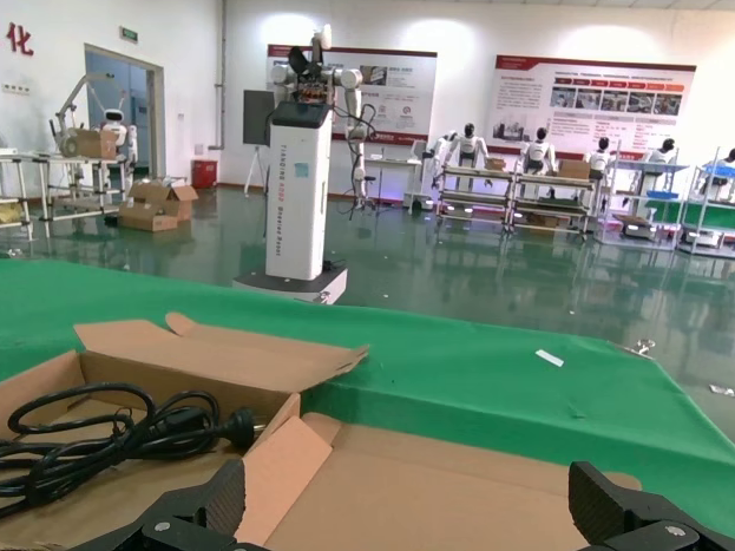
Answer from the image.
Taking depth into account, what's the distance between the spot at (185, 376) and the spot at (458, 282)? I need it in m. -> 3.40 meters
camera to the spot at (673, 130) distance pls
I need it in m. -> 5.78 meters
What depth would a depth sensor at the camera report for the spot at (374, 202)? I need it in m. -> 6.43 meters
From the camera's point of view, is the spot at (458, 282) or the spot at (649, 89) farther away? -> The spot at (649, 89)
